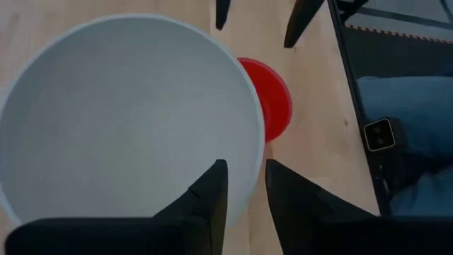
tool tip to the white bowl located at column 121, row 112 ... 136 millimetres
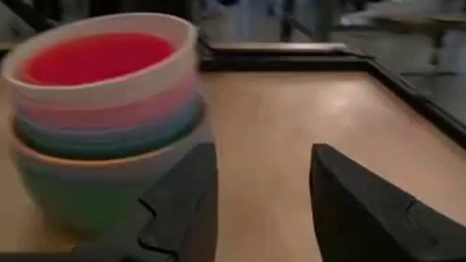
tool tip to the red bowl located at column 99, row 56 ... 326 millimetres
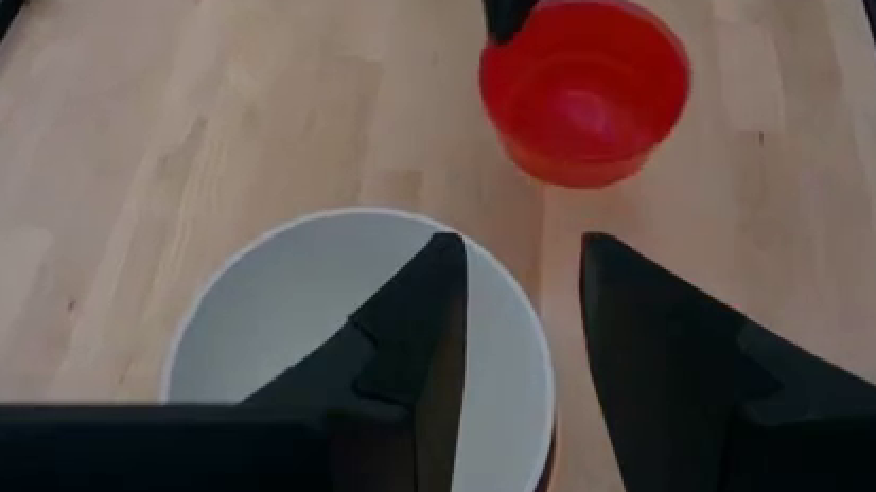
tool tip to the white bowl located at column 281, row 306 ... 228 millimetres
